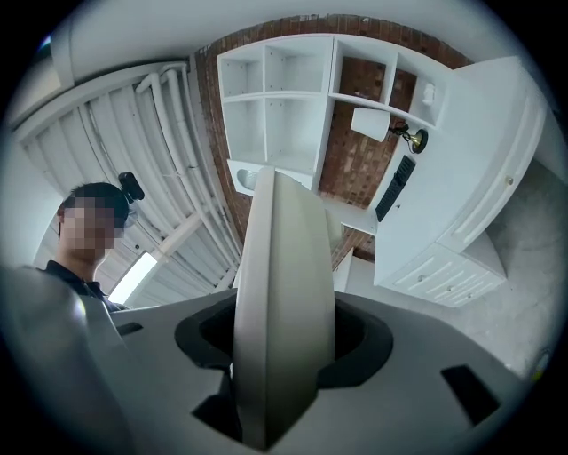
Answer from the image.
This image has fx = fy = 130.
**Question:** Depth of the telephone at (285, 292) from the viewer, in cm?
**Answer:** It's 6.5 centimetres away.

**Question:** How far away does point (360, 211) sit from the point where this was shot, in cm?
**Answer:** 98.8 centimetres from the camera.

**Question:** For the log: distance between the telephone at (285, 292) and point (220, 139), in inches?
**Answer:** 65.1 inches or so.

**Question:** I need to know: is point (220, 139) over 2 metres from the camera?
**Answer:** no

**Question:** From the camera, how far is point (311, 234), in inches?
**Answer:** About 3.4 inches from the camera.

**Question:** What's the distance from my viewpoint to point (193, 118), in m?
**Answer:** It's roughly 0.974 metres from the lens.

